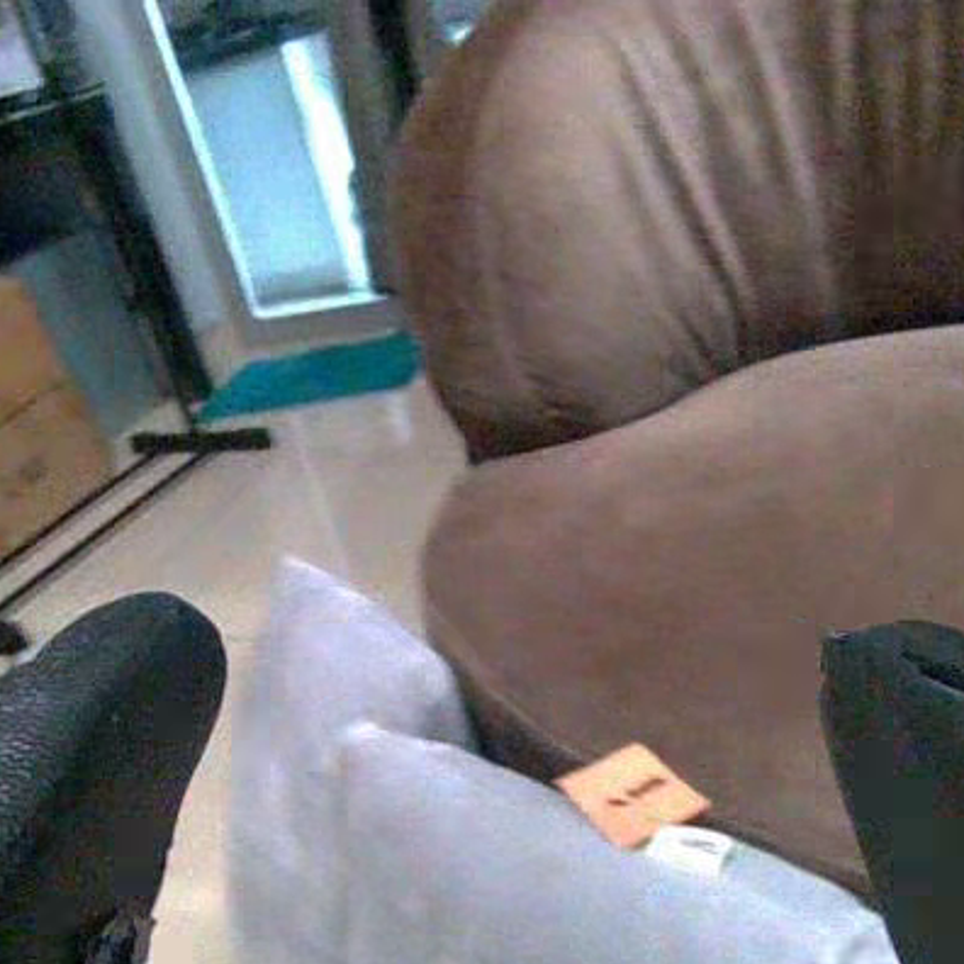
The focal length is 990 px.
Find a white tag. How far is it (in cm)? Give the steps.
Position in the image: (695, 850)
Edges: (653, 839), (726, 857)
Apparent size = √((726 - 653)² + (857 - 839)²) = 75 px
Real size ≈ 2.8 cm
Depth = focal length · real size / apparent size = 990 · 2.8 / 75 = 37.0 cm
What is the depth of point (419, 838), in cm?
44.1
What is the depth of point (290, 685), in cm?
58.4
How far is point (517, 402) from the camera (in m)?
0.691
